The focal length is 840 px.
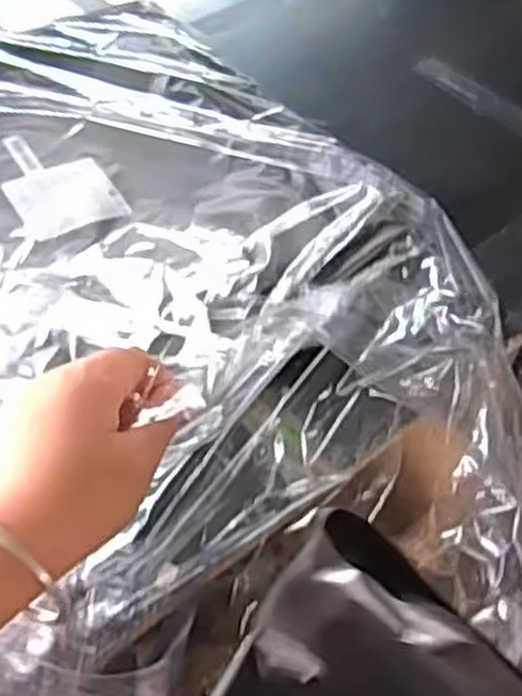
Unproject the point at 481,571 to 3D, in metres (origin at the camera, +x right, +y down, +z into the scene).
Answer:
(0.177, 0.179, 0.679)

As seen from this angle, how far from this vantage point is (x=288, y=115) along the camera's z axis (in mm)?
911

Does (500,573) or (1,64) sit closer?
(500,573)

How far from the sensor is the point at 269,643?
0.47m

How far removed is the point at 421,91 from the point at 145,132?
38.0 cm

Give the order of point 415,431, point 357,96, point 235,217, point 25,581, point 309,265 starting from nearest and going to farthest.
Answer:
point 25,581 → point 309,265 → point 415,431 → point 235,217 → point 357,96

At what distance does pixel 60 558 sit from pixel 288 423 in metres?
0.41

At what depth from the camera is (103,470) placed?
34.6 centimetres

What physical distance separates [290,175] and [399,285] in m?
0.17

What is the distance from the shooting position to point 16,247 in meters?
0.72

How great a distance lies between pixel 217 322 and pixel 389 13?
78.1 centimetres

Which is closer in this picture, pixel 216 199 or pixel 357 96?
pixel 216 199

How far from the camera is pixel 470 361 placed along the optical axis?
726 millimetres

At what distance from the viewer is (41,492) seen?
32.7cm

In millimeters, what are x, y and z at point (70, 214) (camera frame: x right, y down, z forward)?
(-188, -133, 825)

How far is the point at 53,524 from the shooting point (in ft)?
1.08

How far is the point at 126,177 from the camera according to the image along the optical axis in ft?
2.85

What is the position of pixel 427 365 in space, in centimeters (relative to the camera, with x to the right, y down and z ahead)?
(14.5, 1.5, 72.9)

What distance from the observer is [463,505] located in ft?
2.33

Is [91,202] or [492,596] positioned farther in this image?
[91,202]

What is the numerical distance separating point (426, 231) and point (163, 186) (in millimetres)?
272

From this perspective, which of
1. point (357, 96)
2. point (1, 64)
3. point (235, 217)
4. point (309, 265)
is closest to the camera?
point (309, 265)

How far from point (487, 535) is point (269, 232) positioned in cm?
30.5
